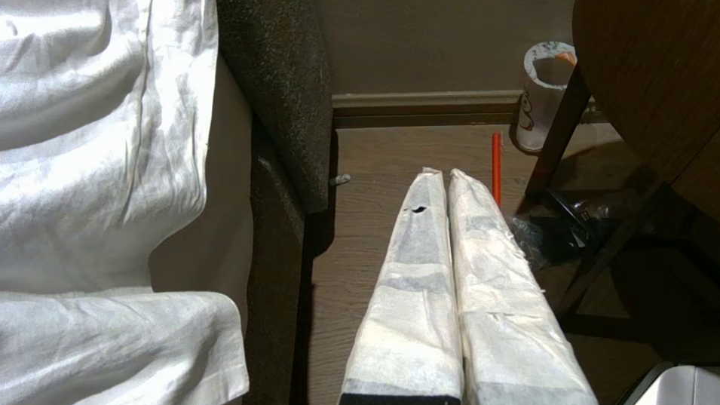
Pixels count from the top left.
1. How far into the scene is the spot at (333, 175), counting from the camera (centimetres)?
roughly 91.8 cm
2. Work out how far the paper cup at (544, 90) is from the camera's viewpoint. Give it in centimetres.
roughly 72.8 cm
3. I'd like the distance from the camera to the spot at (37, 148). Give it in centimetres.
roughly 21.9 cm
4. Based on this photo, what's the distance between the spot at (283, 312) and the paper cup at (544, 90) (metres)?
roughly 0.500 m
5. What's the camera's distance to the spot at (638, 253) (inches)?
roughly 30.3 in
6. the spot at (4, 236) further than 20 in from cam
no
